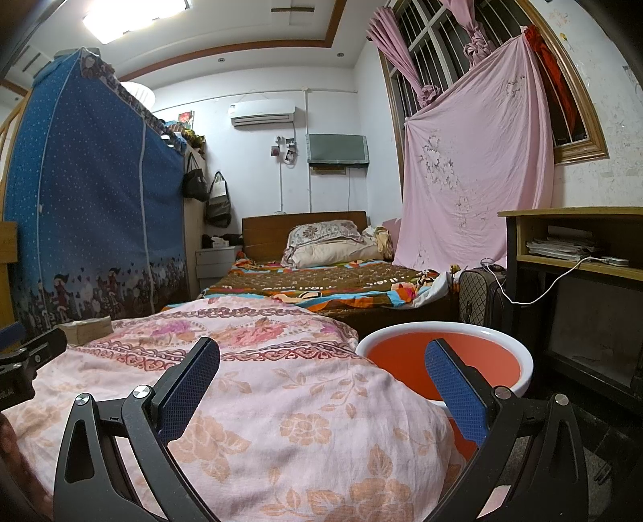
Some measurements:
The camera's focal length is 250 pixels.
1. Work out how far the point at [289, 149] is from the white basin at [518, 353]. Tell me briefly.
That's roughly 9.8 ft.
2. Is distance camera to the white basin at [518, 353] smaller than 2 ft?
Yes.
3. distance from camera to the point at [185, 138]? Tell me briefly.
6.6 ft.
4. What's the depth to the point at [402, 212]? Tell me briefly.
Its depth is about 6.8 ft.
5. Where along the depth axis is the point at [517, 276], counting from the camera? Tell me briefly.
It's roughly 1.9 ft from the lens.
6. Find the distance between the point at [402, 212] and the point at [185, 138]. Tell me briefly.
Roughly 7.4 ft.
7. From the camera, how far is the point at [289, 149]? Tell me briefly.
9.0 ft from the camera.
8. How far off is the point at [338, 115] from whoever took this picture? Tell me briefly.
That's 9.1 ft.
